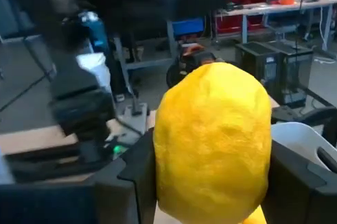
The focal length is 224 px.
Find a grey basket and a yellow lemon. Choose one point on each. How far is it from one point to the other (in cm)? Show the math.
Grey basket: pixel (325, 157), depth ≈ 27.5 cm
Yellow lemon: pixel (212, 138), depth ≈ 7.1 cm
Gap in the image plane ≈ 17.2 cm
Depth gap = 27.5 - 7.1 = 20.4 cm
Straight-line distance = sqrt(gap in the image plane^2 + depth gap^2) = sqrt(17.2^2 + 20.4^2) = 26.7 cm
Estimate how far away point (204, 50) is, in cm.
195.9
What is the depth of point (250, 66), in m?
1.984
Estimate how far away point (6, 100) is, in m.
2.881
